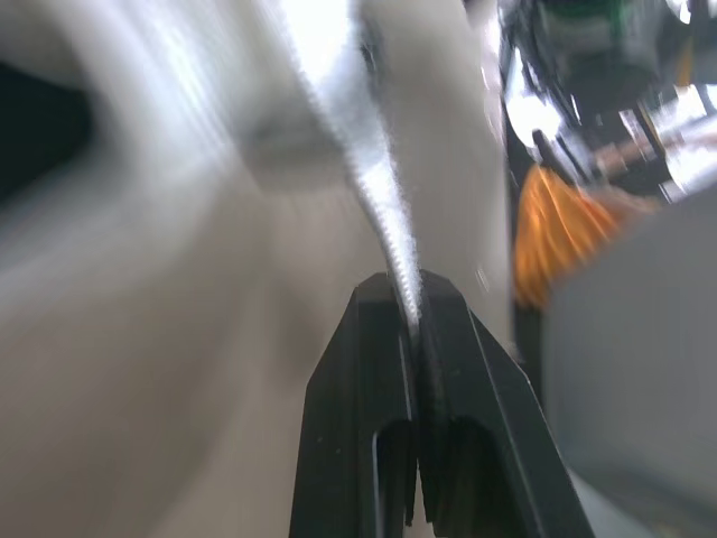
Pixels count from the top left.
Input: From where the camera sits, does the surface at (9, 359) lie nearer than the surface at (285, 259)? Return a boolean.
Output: true
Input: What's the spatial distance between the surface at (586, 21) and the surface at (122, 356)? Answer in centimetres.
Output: 31.5
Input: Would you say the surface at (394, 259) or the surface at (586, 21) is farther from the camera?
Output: surface at (586, 21)
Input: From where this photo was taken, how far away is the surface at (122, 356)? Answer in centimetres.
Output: 8.6
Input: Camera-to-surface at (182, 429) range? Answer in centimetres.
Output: 8.9
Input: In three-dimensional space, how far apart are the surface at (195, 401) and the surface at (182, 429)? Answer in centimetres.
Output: 0.6
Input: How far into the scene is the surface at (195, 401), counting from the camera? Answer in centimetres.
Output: 9.3
